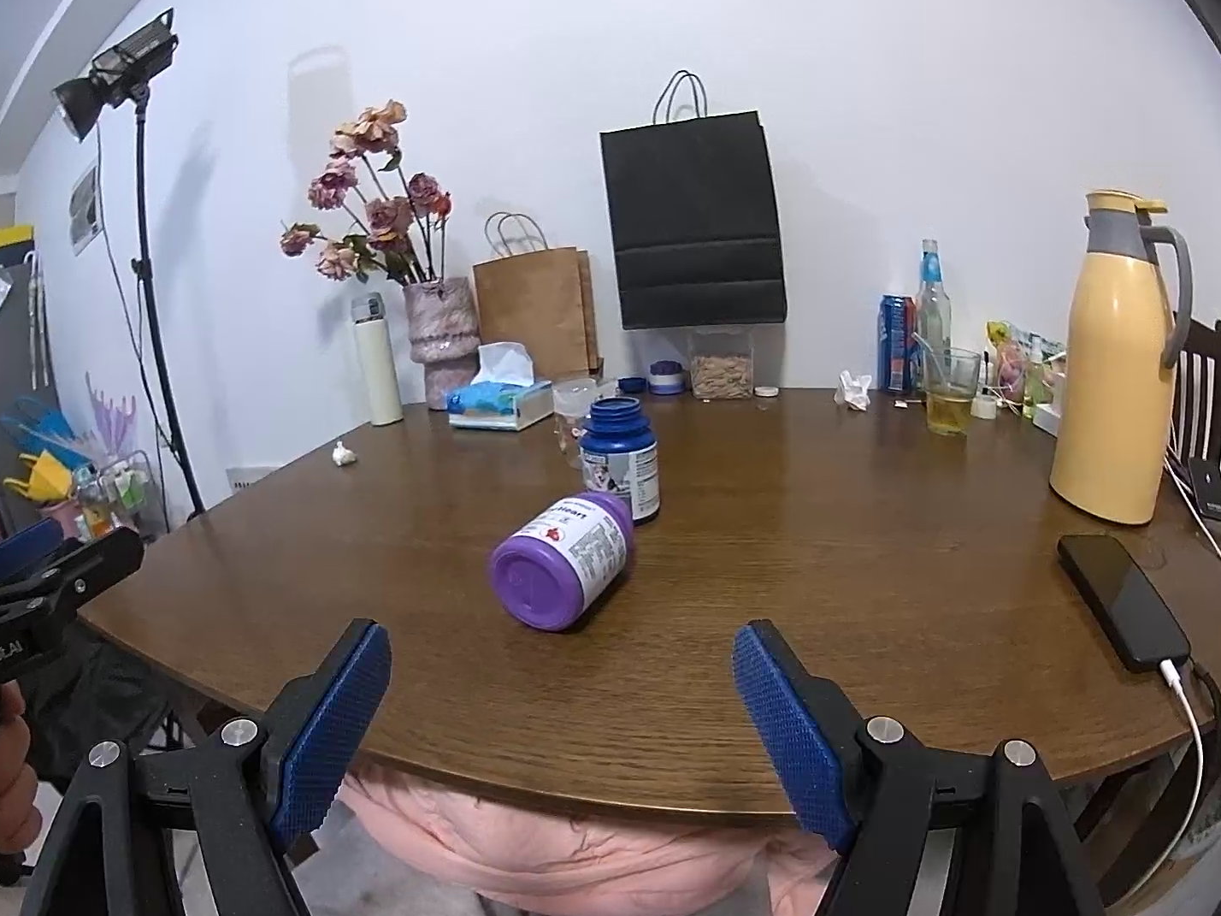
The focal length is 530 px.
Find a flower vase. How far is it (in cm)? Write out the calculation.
Pixel: (444, 326)
Opposite edges: (410, 348), (479, 340)
Size in pixels = √((479 - 410)² + (348 - 340)²) = 69 px
Actual size ≈ 12.5 cm
Distance = focal length × actual size / size in pixels = 530 × 12.5 / 69 = 96.0 cm
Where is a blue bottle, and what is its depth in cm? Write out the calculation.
Pixel: (615, 446)
Opposite edges: (582, 463), (656, 458)
Size in pixels = √((656 - 582)² + (463 - 458)²) = 74 px
Actual size ≈ 6.0 cm
Distance = focal length × actual size / size in pixels = 530 × 6.0 / 74 = 43.0 cm
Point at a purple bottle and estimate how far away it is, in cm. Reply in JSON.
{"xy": [568, 554], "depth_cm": 29.5}
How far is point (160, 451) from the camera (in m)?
1.46
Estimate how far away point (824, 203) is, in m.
0.70
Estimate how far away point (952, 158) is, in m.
0.58
